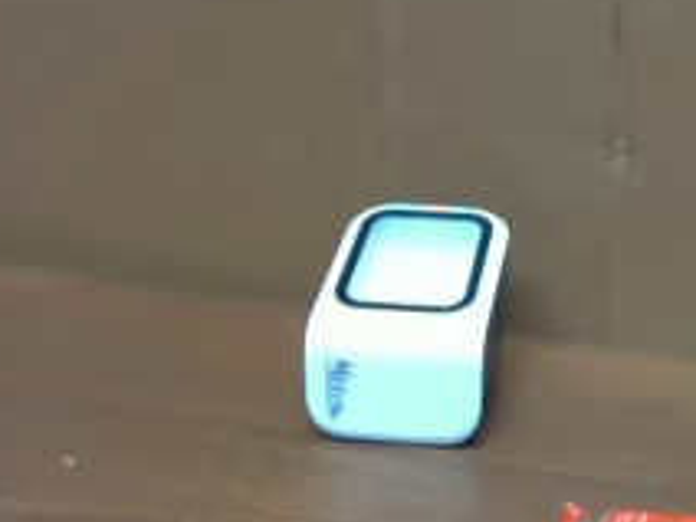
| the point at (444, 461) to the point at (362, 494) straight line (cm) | 4.7 |
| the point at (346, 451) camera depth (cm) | 53.8 |
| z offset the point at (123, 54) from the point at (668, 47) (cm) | 17.5 |
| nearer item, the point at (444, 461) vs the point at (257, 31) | point at (444, 461) |
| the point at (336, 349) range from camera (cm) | 53.7 |
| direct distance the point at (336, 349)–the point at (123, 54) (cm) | 31.4 |
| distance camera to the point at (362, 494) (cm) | 49.8 |
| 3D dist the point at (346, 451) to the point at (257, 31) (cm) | 29.4 |
